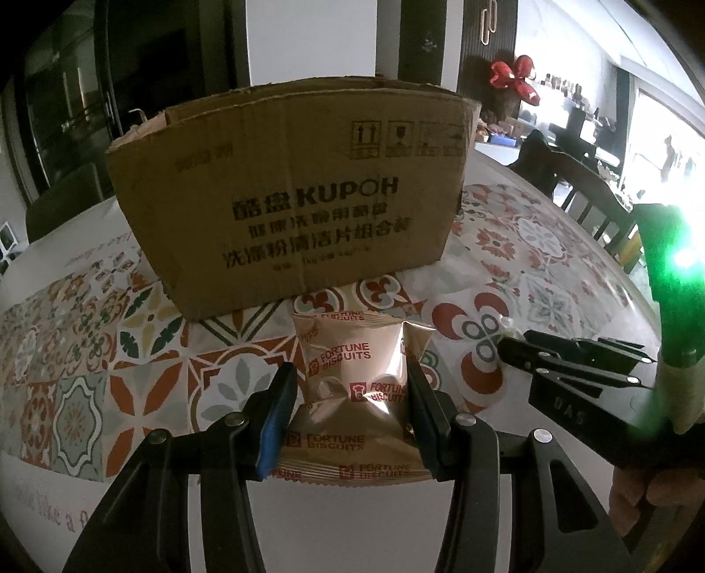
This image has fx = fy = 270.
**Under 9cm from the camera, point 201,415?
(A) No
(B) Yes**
A

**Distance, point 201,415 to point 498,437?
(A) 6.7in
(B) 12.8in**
A

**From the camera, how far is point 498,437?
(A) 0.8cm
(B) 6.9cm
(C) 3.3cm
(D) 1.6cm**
B

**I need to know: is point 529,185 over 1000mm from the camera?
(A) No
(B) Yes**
A

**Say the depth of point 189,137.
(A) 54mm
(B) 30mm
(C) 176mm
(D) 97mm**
D

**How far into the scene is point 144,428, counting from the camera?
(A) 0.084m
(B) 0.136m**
B

